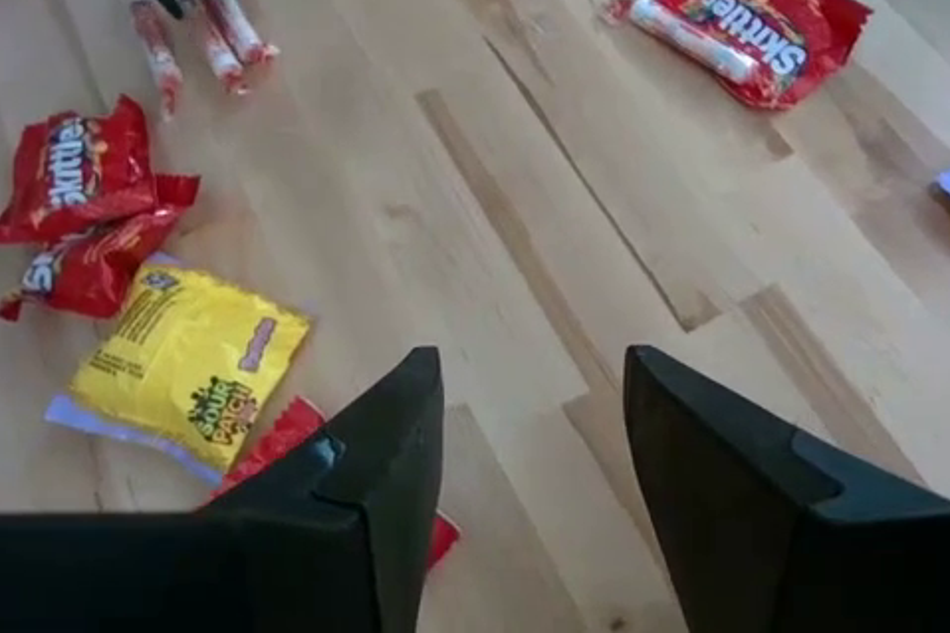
The answer for where the red candy packet at (84, 169) is vertically in the image relative to the shiny red packet at (80, 274) is up.
To line up with the gripper, the shiny red packet at (80, 274) should be shifted sideways, as seen in the image, to the right.
The correct sideways move for the gripper to avoid the red candy packet at (84, 169) is to the right.
